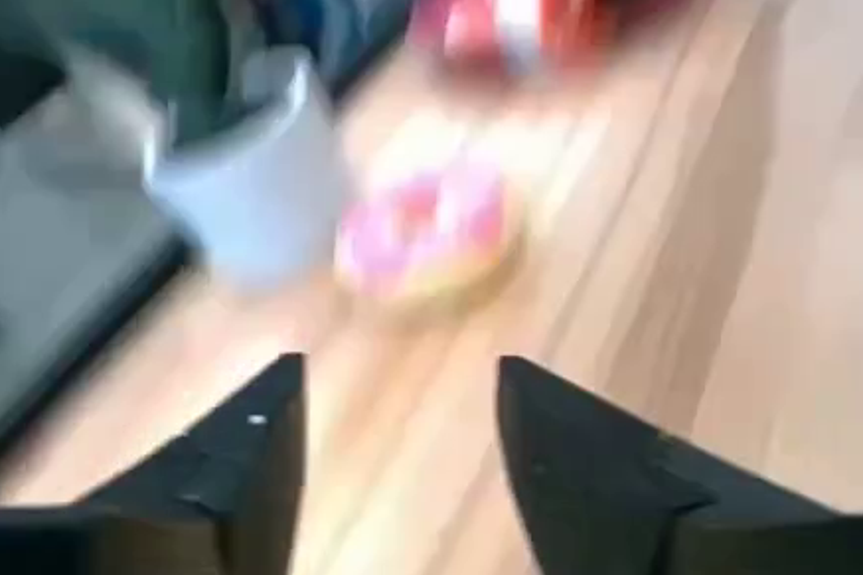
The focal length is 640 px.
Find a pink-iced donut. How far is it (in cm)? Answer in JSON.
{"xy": [427, 234], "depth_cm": 25.6}
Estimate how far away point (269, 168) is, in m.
0.30
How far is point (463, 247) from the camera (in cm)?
24.8
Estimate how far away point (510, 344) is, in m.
0.23
